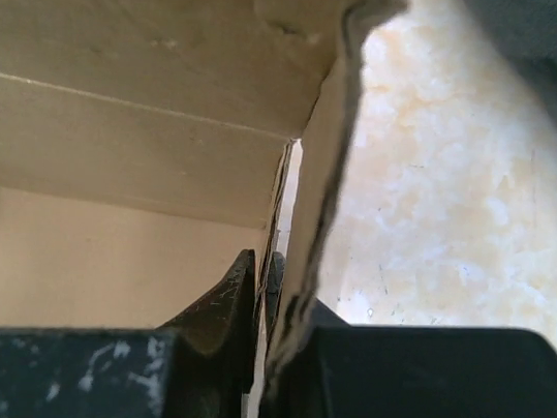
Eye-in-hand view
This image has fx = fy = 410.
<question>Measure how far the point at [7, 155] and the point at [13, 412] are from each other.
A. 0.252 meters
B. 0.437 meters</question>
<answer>A</answer>
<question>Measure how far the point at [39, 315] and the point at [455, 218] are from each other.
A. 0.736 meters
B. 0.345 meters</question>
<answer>B</answer>
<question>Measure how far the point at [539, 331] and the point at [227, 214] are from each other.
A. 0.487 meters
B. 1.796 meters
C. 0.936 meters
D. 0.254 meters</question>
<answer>D</answer>
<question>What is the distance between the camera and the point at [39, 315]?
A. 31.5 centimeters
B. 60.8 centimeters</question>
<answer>A</answer>
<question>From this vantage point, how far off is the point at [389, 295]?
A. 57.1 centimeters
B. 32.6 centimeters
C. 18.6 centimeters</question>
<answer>B</answer>
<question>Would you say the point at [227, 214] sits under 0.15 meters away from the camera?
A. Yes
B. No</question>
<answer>B</answer>
